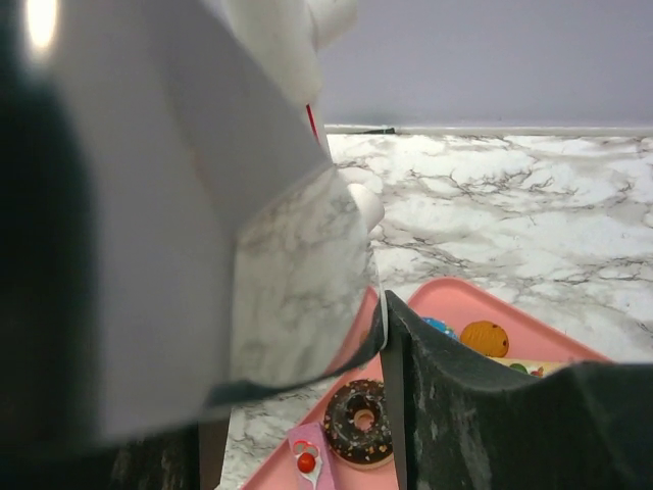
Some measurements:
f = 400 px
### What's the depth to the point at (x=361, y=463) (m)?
0.307

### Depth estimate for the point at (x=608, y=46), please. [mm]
456

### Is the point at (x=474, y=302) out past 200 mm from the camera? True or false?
true

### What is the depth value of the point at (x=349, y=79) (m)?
0.589

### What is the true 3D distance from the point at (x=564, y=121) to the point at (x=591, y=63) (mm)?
79

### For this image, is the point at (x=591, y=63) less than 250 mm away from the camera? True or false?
false

